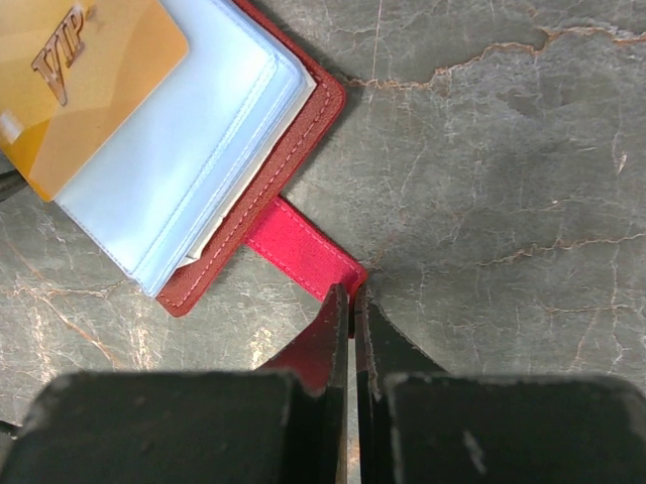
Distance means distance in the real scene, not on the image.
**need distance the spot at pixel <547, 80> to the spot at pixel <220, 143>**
The estimated distance from the spot at pixel <220, 143> to the spot at pixel <547, 80> is 92 millimeters.

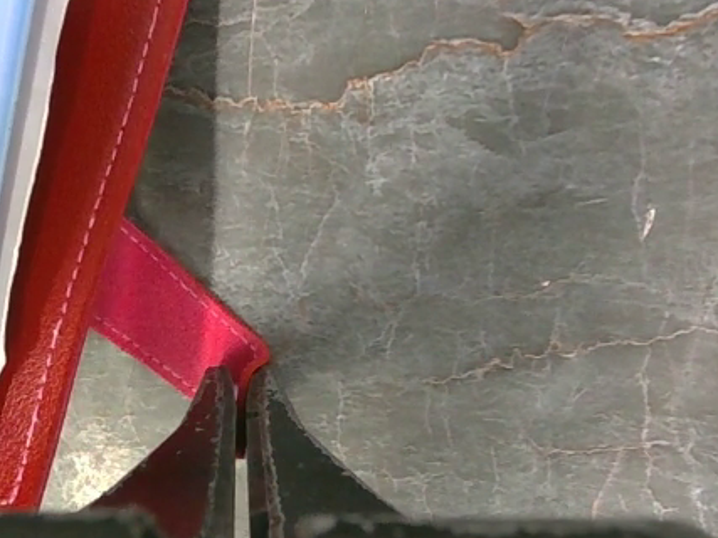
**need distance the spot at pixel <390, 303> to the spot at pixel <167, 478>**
The estimated distance from the spot at pixel <167, 478> to the spot at pixel <390, 303> is 67 millimeters.

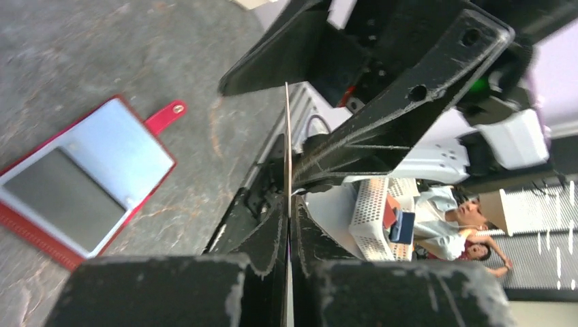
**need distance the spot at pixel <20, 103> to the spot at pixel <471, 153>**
The estimated distance from the spot at pixel <471, 153> to the spot at pixel <20, 103> is 561 millimeters.

